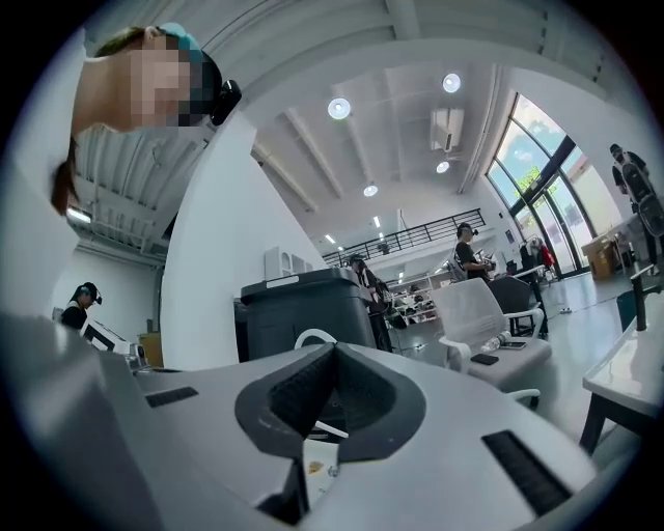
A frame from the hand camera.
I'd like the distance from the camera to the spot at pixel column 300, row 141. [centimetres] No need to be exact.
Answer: 375cm.
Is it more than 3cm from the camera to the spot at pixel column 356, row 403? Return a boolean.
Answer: True
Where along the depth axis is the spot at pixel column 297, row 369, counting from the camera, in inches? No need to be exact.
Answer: 3in.
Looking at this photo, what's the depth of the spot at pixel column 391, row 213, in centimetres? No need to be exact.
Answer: 556cm.
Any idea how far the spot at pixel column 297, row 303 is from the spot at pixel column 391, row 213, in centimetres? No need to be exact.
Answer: 592cm.
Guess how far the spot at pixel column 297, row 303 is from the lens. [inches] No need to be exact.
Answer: 23in.
